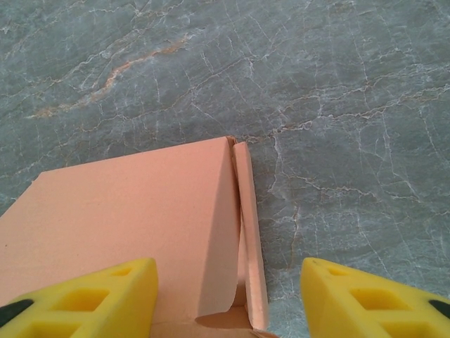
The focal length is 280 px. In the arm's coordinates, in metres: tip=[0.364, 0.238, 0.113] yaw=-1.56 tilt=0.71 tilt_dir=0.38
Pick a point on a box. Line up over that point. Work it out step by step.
Box: pixel (133, 211)
Going straight down, the gripper lands at: (272, 246)
Offset right in the image ≈ -0.054 m
Offset up in the image ≈ 0.021 m
Image right, in the arm's axes = (cos(yaw), sin(yaw)) = (cos(-1.56), sin(-1.56)) = (0.011, -1.000)
Image up, in the arm's axes = (-sin(yaw), cos(yaw)) = (1.000, 0.011)
Move = offset right × image right + offset up × image up = -0.054 × (0.011, -1.000) + 0.021 × (1.000, 0.011) = (0.020, 0.054) m
New position = tip + move = (0.364, 0.238) + (0.020, 0.054) = (0.384, 0.292) m
Distance to move = √(0.020² + 0.054²) = 0.058 m
Lined up before moving (within 0.02 m)? 0.058 ≥ 0.02, so no
